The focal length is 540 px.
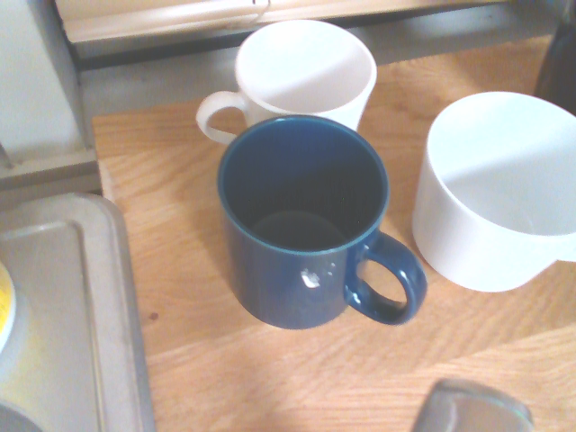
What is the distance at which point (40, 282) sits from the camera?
320 millimetres

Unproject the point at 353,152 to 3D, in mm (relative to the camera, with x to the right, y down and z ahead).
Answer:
(33, -30, 283)

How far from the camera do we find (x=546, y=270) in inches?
13.50

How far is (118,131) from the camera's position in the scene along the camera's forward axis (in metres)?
0.383

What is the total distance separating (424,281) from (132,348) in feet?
0.523

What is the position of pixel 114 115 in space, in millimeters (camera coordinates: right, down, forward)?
(-124, -68, 390)

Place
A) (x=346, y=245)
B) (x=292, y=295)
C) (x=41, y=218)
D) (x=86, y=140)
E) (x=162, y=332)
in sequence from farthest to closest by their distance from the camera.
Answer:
1. (x=86, y=140)
2. (x=41, y=218)
3. (x=162, y=332)
4. (x=292, y=295)
5. (x=346, y=245)

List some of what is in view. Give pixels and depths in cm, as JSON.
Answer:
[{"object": "tall white mug", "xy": [302, 68], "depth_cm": 34.8}, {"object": "wide white mug", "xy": [500, 189], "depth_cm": 35.5}]

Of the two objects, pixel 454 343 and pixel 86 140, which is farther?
pixel 86 140

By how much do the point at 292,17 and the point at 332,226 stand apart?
0.673 ft

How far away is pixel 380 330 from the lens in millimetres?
315

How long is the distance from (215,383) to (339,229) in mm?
114

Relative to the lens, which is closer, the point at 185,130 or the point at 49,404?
the point at 49,404

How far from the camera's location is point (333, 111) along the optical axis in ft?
0.963

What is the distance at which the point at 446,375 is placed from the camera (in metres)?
0.303

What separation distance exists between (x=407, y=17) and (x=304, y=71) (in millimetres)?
289

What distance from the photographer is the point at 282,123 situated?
279mm

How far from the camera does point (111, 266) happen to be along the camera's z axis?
12.76 inches
